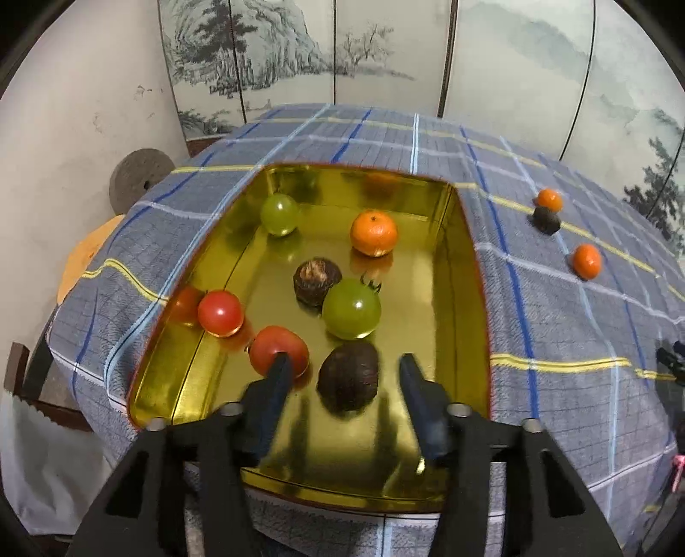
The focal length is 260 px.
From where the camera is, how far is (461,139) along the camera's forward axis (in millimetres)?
408

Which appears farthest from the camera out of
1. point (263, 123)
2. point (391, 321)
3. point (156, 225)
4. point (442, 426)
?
point (263, 123)

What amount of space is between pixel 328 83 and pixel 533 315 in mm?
1174

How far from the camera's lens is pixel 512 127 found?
0.643 metres

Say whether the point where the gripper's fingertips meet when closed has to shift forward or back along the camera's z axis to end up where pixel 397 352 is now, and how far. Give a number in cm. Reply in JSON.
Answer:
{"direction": "forward", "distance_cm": 3.6}

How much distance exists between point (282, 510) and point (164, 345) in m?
0.116

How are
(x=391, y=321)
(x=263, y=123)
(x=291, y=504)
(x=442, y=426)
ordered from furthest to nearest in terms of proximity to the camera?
(x=263, y=123)
(x=391, y=321)
(x=291, y=504)
(x=442, y=426)

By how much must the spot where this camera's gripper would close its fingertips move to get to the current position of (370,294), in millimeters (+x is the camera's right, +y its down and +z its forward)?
(16, -32, 23)

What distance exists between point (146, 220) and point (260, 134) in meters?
0.267

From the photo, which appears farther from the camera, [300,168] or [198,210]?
[198,210]

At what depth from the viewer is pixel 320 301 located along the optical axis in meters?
0.178

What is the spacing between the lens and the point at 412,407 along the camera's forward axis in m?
0.085

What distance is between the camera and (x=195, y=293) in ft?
0.508

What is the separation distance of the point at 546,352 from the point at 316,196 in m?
0.250

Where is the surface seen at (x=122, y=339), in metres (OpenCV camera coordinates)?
(-0.165, 0.037, 0.142)

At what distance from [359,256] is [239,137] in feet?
1.213

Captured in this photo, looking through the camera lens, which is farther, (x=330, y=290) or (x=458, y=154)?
(x=458, y=154)

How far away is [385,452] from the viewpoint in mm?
129

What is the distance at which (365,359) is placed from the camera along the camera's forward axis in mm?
132

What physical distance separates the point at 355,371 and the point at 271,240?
147 millimetres

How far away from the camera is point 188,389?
143 mm

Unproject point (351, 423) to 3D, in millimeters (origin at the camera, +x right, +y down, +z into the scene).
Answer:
(5, 79, 140)

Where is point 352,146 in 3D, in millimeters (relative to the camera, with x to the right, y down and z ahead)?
(15, -213, 349)

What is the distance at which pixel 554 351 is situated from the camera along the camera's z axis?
158 mm

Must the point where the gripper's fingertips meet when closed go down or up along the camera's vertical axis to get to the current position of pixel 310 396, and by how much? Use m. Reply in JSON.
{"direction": "down", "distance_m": 0.030}

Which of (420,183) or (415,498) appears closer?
(415,498)

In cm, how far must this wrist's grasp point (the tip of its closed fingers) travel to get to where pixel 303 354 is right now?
2.6
